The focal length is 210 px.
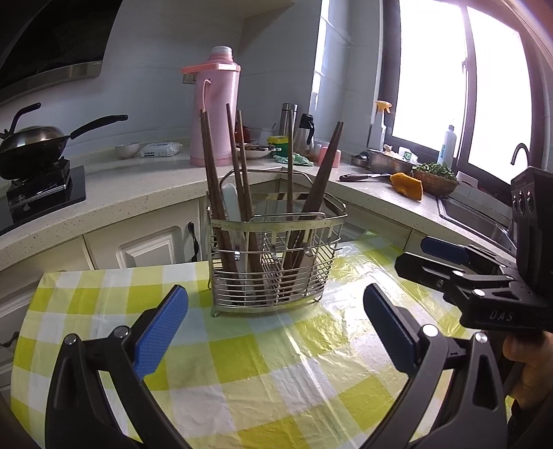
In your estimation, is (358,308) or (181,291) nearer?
(181,291)

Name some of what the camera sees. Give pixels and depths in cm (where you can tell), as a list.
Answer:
- sink (477,218)
- white counter (138,193): 35.4 cm
- white spoon (231,204): 24.7 cm
- pink thermos (216,107): 49.7 cm
- stove (40,190)
- yellow-checked tablecloth (277,363): 21.0 cm

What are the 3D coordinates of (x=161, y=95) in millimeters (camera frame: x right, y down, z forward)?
(-523, -604, 739)

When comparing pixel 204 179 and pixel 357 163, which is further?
pixel 357 163

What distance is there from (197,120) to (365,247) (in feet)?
1.799

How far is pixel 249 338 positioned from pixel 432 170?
0.883m

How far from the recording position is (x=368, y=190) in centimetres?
53.9

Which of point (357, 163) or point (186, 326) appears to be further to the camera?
point (357, 163)

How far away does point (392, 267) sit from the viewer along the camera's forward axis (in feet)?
1.328

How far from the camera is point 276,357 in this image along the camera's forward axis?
0.216 m

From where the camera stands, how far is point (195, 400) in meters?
0.151

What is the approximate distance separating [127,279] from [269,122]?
0.877 metres

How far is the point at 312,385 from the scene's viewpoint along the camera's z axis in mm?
185

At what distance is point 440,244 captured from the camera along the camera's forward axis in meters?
0.182

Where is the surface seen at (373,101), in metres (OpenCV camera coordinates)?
(0.510, -0.658, 0.884)

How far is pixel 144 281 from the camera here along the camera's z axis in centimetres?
28.7

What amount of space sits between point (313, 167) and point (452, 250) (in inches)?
23.45

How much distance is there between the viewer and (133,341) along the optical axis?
5.5cm
